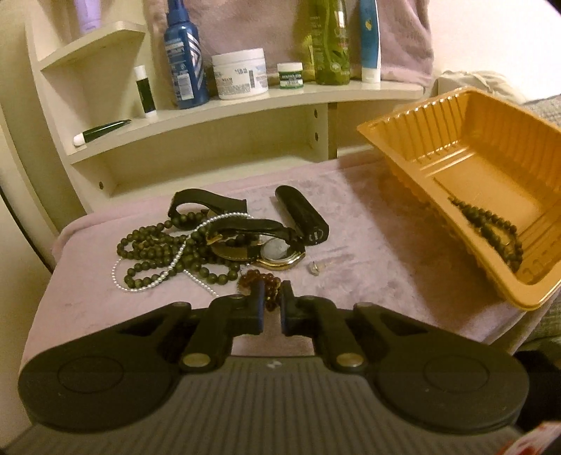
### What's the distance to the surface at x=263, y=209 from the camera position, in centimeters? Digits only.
25.1

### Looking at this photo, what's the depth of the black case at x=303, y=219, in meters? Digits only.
0.214

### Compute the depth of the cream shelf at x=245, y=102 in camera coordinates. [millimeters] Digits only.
248

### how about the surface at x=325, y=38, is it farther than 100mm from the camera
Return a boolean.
True

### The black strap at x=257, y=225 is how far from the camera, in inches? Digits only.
7.3

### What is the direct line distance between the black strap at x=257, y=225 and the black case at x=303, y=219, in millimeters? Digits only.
46

